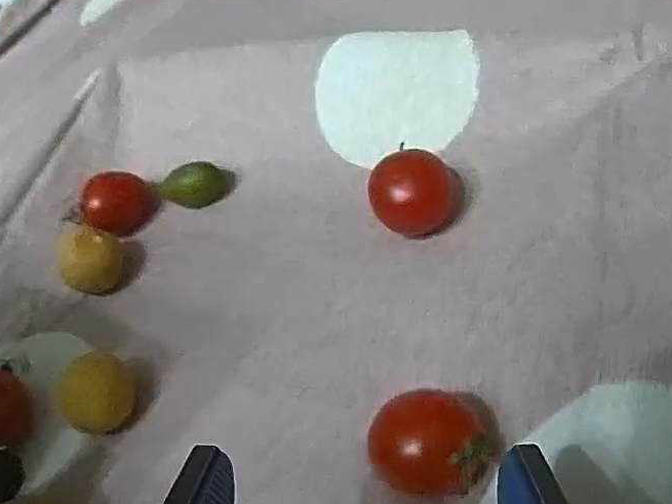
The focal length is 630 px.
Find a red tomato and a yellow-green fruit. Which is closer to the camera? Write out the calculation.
Red tomato: at (427, 438), depth: about 14.7 cm
Yellow-green fruit: at (96, 388), depth: about 18.9 cm
Depths: 14.7 < 18.9
Closer to the camera: red tomato
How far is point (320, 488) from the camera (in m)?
0.17
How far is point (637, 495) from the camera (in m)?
0.12
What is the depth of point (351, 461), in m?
0.17
